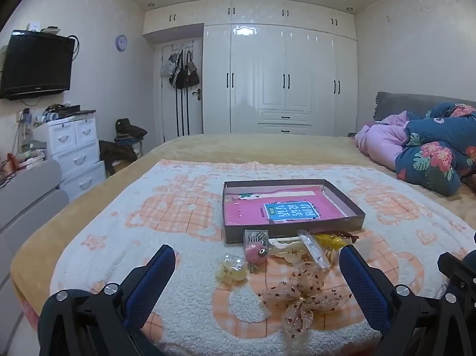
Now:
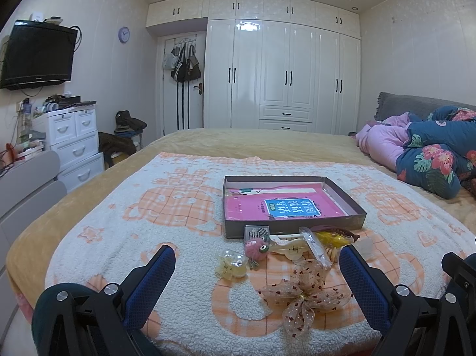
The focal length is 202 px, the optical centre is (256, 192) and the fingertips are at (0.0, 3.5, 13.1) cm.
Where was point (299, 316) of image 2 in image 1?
[297, 317]
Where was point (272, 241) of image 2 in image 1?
[271, 245]
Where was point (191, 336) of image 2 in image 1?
[193, 339]
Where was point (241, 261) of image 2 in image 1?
[240, 265]
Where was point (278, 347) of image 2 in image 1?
[278, 348]
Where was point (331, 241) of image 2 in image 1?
[329, 243]
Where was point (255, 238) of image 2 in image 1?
[255, 242]
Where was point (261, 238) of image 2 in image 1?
[260, 242]
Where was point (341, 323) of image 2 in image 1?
[340, 323]
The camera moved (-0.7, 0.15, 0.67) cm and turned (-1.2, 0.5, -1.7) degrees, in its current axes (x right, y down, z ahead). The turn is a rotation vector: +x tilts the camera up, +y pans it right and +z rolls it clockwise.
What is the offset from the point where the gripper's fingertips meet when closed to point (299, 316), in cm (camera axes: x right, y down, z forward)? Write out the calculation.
In image 1: (297, 317)
Lens distortion: too large to triangulate
Depth by eye: about 20.3 cm
Right of the camera: about 5.1 cm
Down from the camera: about 14.7 cm
From the fingertips = (right, down, depth) - fingertips = (5.1, 14.7, 20.3) - (0.0, 3.5, 13.1) = (5.1, 11.2, 7.2) cm
Would the fingertips close on that exact spot? no
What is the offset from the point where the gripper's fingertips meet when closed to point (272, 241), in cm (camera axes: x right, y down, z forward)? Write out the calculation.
In image 1: (271, 245)
Lens distortion: small
Corrected for the turn = (271, 245) rotated by (1.2, -0.5, 1.7) degrees = (268, 241)
Disparity in x = 268 - 272 = -4 px, too small to triangulate
Depth by eye: about 32.1 cm
Right of the camera: about 2.6 cm
Down from the camera: about 8.0 cm
From the fingertips = (right, down, depth) - fingertips = (2.6, 8.0, 32.1) - (0.0, 3.5, 13.1) = (2.6, 4.5, 19.0) cm
Would the fingertips close on that exact spot? no
